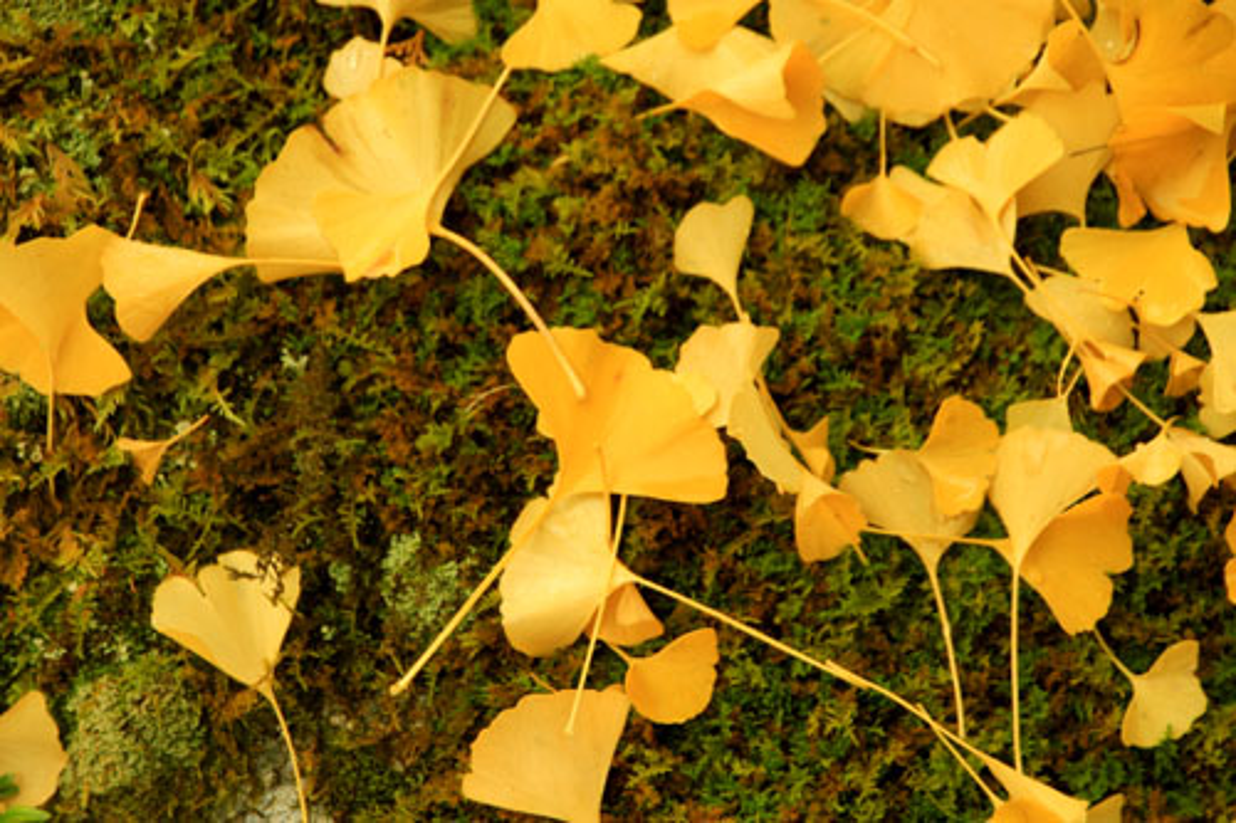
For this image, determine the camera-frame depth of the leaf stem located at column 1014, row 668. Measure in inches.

Maybe 18.3 in.

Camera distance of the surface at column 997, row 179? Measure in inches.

18.5 in, roughly.

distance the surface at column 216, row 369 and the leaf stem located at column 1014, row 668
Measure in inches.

Close to 7.5 in.

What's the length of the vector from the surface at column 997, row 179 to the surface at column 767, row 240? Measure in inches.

Roughly 2.1 in.

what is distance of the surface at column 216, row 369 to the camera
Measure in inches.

The surface at column 216, row 369 sits about 18.6 in away.

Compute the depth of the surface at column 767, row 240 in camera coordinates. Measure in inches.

Somewhere near 19.0 in.

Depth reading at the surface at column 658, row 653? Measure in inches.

The depth is 18.0 in.

